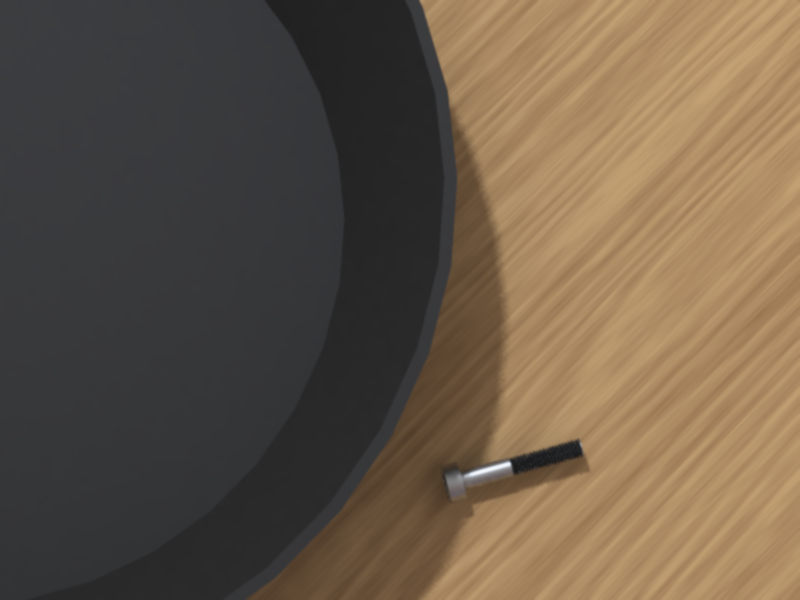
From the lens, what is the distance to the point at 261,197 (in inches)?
29.55

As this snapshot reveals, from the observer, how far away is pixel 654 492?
29.13 inches

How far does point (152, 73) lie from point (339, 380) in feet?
0.306

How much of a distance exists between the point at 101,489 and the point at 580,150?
144 mm

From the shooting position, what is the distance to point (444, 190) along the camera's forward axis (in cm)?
70.9

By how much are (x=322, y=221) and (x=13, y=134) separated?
0.260ft

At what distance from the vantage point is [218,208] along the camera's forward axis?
0.750 meters

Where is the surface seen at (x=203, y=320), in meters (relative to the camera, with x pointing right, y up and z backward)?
(-0.048, -0.005, -0.744)

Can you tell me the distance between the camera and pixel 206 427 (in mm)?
739

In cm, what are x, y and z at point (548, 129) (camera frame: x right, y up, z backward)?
(3.7, 4.2, -75.8)

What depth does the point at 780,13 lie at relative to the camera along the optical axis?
763 millimetres

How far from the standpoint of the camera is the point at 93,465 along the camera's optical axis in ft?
2.420

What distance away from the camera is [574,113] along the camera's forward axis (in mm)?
759

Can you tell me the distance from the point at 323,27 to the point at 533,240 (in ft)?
0.240

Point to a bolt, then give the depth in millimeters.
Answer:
(504, 468), 734 millimeters
